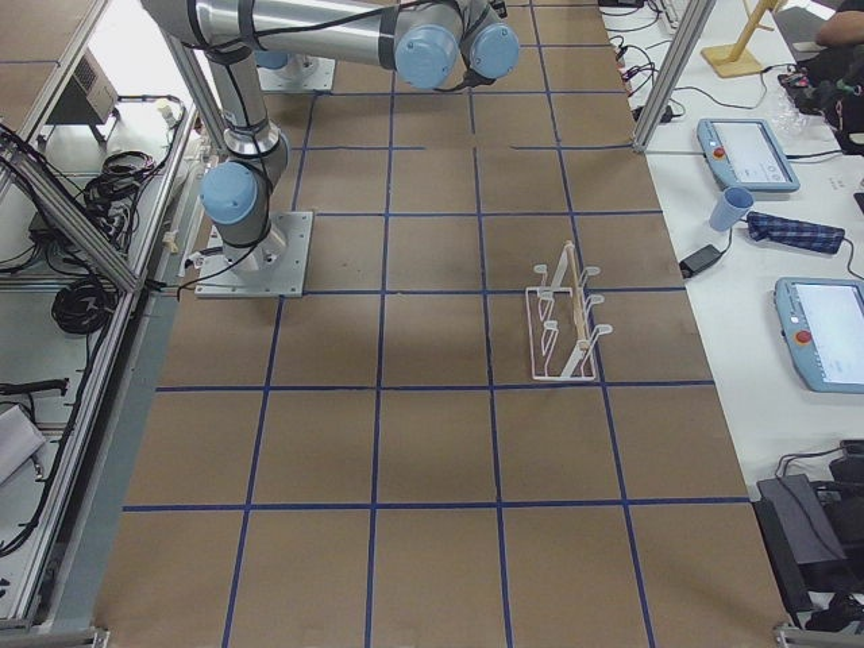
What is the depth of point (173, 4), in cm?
67.5
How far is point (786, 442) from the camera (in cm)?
107.3
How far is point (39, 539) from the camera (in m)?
1.521
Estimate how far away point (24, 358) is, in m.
1.816
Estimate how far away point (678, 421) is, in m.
1.018
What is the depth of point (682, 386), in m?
1.057
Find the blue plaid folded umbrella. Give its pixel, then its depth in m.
(760, 226), 1.331 m
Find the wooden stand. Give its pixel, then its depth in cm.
(726, 60), 171.7 cm
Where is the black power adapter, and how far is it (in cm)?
(704, 257), 129.1 cm
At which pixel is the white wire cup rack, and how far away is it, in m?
(563, 336), 1.113 m
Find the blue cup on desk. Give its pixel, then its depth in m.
(735, 201), 1.303 m
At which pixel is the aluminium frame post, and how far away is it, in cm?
(694, 26), 110.3 cm
